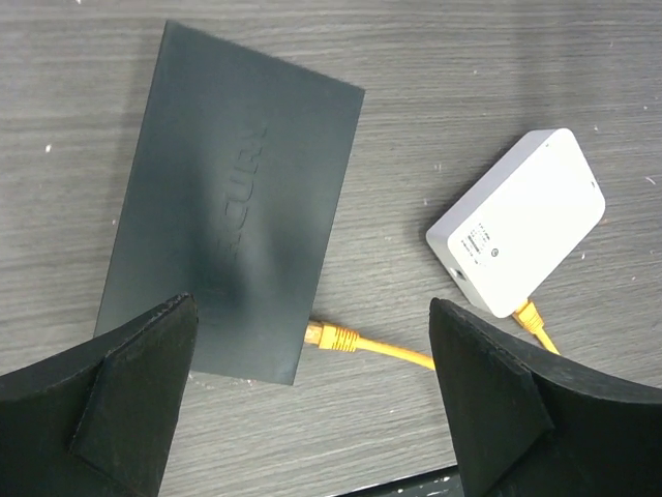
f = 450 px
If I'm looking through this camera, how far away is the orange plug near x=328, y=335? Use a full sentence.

Relative to the camera, the orange plug near x=328, y=335 sits at a depth of 24.1 cm.

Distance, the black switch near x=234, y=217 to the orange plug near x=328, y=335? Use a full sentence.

The estimated distance from the orange plug near x=328, y=335 to the black switch near x=234, y=217 is 8.1 cm.

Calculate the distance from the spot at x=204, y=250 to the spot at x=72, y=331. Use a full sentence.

The spot at x=204, y=250 and the spot at x=72, y=331 sit about 8.2 cm from each other.

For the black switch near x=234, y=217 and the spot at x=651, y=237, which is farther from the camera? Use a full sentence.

From the camera's viewpoint, the farther of the black switch near x=234, y=217 and the spot at x=651, y=237 is the spot at x=651, y=237.

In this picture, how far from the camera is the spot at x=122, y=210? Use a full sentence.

The range from the camera to the spot at x=122, y=210 is 20.1 cm.

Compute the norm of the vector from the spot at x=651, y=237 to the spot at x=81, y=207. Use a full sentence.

A string stretched from the spot at x=651, y=237 to the spot at x=81, y=207 would measure 37.1 cm.

